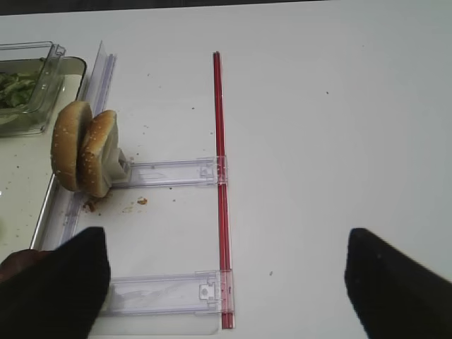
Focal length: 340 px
Is the fingertip distance to the red strip at (220, 177) shorter than 0.4 metres? Answer yes or no.
=> Yes
